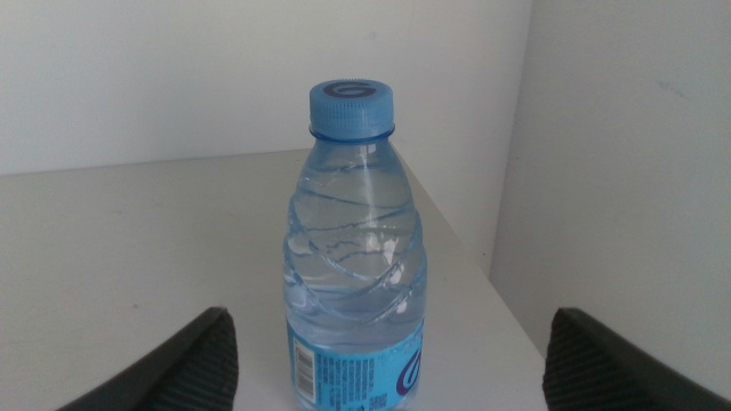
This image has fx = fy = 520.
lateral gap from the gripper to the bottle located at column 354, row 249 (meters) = left 0.011
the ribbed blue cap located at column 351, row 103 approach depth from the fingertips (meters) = 0.077
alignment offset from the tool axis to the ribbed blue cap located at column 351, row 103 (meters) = left 0.012, then up 0.042
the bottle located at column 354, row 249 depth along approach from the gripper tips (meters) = 0.080
